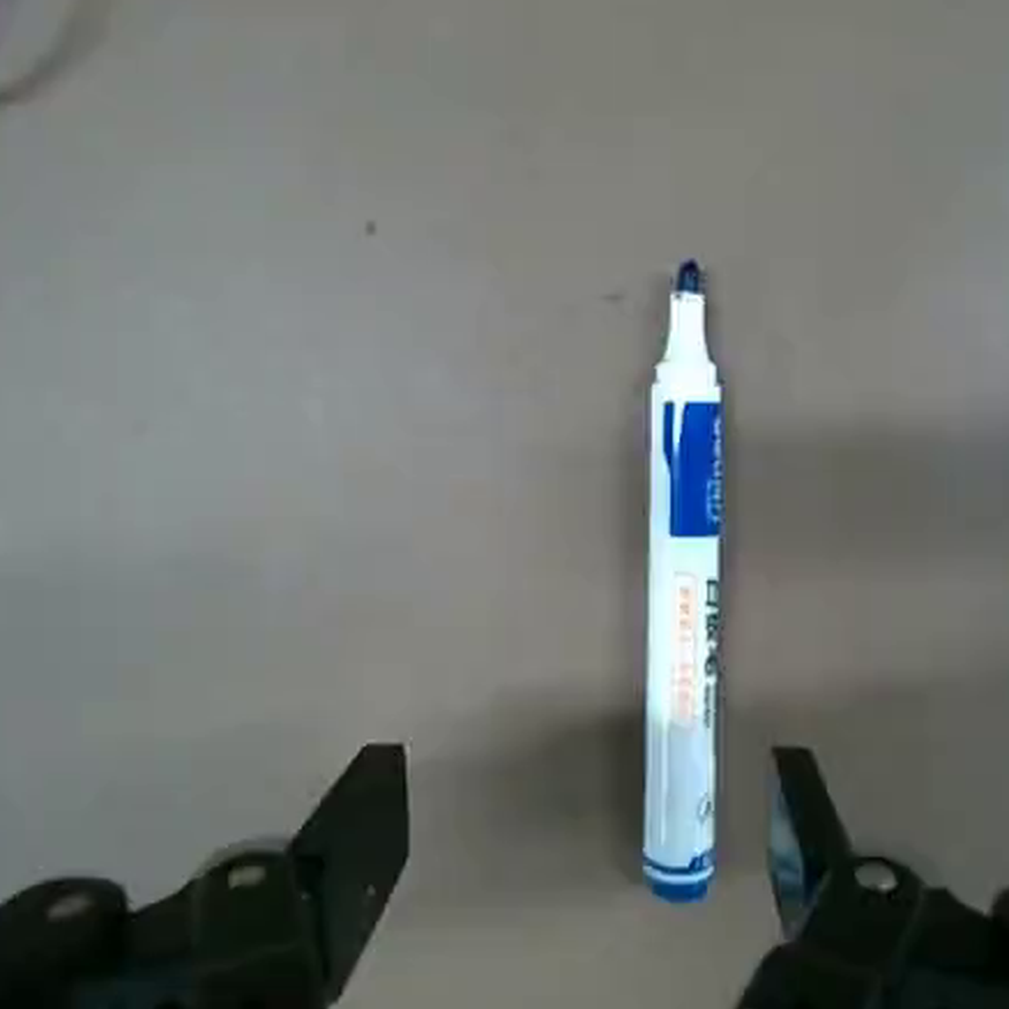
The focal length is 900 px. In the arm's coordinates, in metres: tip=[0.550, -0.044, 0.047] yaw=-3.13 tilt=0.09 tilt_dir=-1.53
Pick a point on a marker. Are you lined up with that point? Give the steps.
Marker: pixel (687, 388)
Going straight down, the gripper lands at: (604, 712)
Offset right in the picture ≈ 0.019 m
Offset up in the picture ≈ 0.072 m
Picture right, in the arm's axes = (cos(yaw), sin(yaw)) = (cos(-3.13), sin(-3.13)) = (-1.000, -0.012)
Picture up, in the arm's axes = (-sin(yaw), cos(yaw)) = (0.012, -1.000)
Move = offset right × picture right + offset up × picture up = 0.019 × (-1.000, -0.012) + 0.072 × (0.012, -1.000) = (-0.018, -0.072) m
Target = tip + move = (0.550, -0.044) + (-0.018, -0.072) = (0.532, -0.116) m
Distance to move = √((-0.018)² + (-0.072)²) = 0.074 m
Lined up (within 0.02 m)? 0.074 ≥ 0.02, so no
